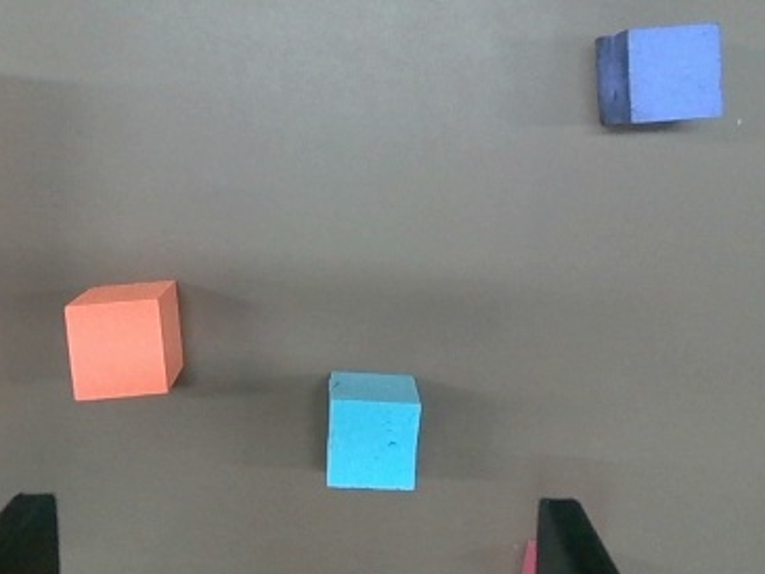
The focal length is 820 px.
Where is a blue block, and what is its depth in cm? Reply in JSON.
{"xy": [372, 405], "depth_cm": 52.2}
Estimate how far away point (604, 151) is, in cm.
56.9
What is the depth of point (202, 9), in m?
0.551
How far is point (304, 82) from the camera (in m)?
0.559
